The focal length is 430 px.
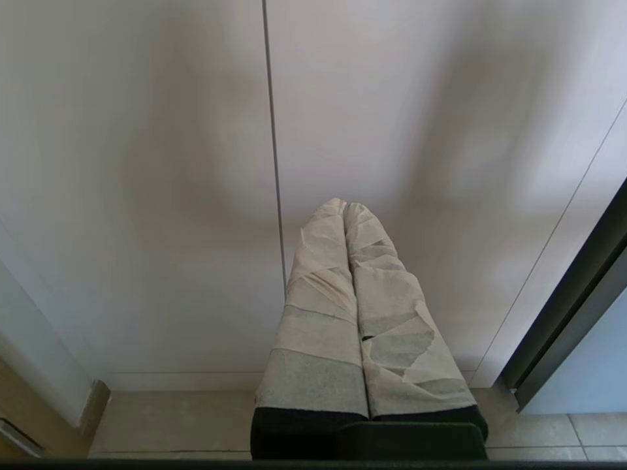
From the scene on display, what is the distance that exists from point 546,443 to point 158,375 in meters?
0.957

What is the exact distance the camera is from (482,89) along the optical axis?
0.539 m

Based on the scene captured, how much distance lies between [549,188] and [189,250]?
0.581 m

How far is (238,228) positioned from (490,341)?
25.16 inches

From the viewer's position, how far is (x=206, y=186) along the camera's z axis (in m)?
0.625

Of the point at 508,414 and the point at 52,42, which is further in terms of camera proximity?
the point at 508,414

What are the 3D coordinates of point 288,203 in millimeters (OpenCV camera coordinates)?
(-42, -49, 656)

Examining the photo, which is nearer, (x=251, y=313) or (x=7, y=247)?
(x=7, y=247)

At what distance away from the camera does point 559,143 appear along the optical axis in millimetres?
601

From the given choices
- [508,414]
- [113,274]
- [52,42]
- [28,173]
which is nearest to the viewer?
[52,42]

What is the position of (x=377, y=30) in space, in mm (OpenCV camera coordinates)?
(70, -230, 482)

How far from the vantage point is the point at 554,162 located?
0.625 m

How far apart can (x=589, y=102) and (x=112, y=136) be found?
0.623 meters

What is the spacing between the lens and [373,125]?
56.7 cm

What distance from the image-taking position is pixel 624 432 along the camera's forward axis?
1.060m

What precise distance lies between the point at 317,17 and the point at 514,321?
74.2cm

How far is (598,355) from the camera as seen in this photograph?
85.8 centimetres

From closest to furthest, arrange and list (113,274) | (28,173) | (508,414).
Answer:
(28,173)
(113,274)
(508,414)

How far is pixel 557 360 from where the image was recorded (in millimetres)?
896

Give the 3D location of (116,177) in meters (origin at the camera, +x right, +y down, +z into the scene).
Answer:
(-0.284, -0.082, 0.603)

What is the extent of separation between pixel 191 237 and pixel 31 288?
13.13 inches

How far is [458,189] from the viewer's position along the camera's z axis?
65.2 centimetres

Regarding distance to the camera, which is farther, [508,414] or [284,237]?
[508,414]
